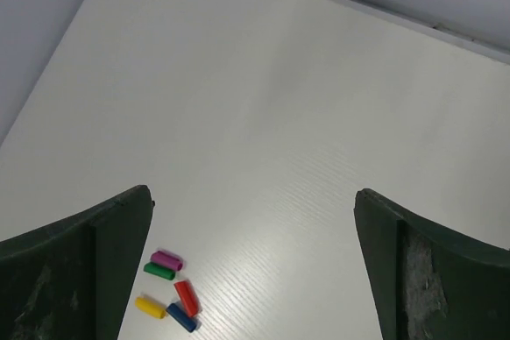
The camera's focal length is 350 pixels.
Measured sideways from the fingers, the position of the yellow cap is 5 inches to the left.
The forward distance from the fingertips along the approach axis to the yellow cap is 1 inch.
